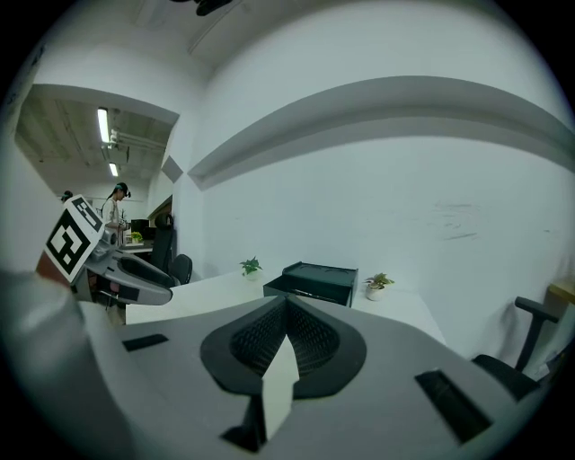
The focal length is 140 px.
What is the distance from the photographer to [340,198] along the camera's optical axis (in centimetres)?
49.6

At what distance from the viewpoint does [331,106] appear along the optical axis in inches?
16.69

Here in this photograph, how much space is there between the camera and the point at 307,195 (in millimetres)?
571

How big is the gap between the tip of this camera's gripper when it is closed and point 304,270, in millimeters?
409

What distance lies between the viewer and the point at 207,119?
0.866 meters

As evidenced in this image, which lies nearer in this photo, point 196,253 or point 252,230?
point 252,230

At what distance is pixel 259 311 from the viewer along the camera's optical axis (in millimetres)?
74

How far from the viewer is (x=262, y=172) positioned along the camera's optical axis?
715 mm

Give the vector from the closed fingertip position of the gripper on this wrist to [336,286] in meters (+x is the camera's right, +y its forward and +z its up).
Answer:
(0.152, 0.256, -0.113)

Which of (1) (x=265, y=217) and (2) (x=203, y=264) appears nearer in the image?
(1) (x=265, y=217)

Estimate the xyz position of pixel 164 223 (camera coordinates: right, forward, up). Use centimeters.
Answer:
(-116.5, 104.1, 5.6)

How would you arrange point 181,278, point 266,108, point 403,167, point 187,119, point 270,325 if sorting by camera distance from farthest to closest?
point 187,119 → point 181,278 → point 266,108 → point 403,167 → point 270,325

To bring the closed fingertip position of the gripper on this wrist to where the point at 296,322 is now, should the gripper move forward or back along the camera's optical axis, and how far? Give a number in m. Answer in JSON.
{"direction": "back", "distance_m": 0.025}

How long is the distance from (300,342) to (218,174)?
117.7 cm

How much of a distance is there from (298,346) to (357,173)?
54.7 centimetres

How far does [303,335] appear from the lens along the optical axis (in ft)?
0.244

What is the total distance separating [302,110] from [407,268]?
0.733m

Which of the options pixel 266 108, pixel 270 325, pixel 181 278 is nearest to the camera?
pixel 270 325

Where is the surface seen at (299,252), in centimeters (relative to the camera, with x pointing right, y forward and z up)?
(5.9, 59.5, -10.2)

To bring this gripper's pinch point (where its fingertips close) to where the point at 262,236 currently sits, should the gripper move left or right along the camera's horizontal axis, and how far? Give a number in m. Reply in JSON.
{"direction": "left", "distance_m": 0.119}

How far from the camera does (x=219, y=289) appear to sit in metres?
0.459

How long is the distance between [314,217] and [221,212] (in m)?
0.717

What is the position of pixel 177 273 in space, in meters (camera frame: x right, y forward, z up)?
(-0.766, 0.776, -0.313)

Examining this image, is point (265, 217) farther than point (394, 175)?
Yes

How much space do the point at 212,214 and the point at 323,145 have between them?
946 mm

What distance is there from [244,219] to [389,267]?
29.73 inches

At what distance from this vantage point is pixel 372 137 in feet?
1.360
